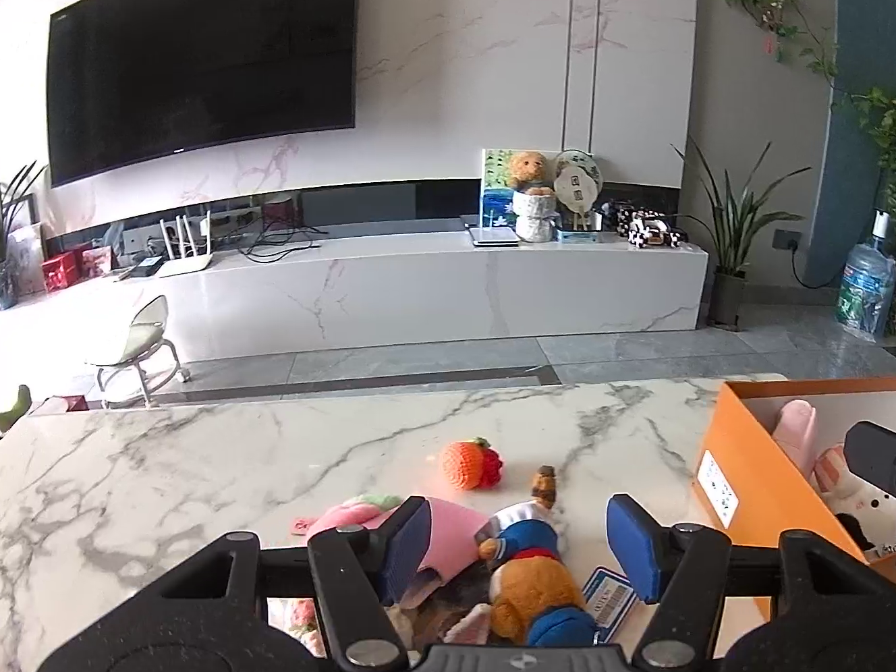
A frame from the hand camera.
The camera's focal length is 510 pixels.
Is the orange knitted fruit at pixel column 469, row 463 narrow enough to go between the gripper's fingers at their full opening of 3 centimeters?
A: No
B: Yes
Answer: A
camera frame: the location of the pink plush at pixel column 453, row 529 relative to the orange knitted fruit at pixel column 469, row 463, as left/right, up/down, forward/back distances?
A: left by 0.1 centimeters, then up by 3.0 centimeters, then back by 10.3 centimeters
B: left by 0.1 centimeters, then down by 3.0 centimeters, then back by 10.3 centimeters
Answer: B
